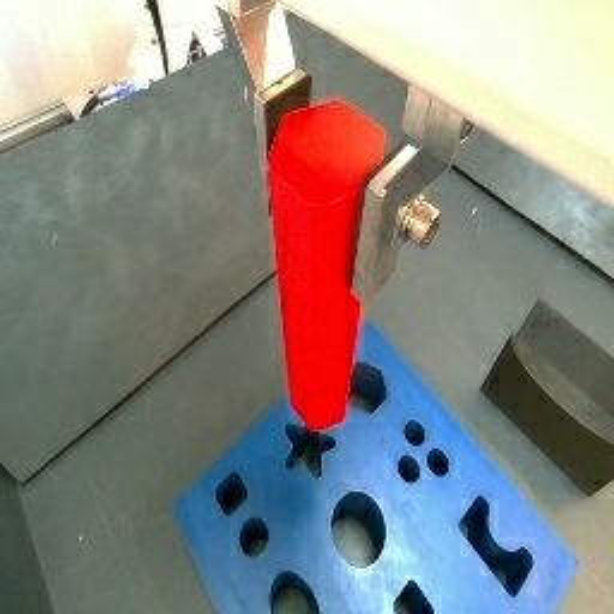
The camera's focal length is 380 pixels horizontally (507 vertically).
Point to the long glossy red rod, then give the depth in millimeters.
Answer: x=315, y=265, 136 mm
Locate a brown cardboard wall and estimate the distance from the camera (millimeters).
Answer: not in the image
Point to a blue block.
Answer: x=396, y=533
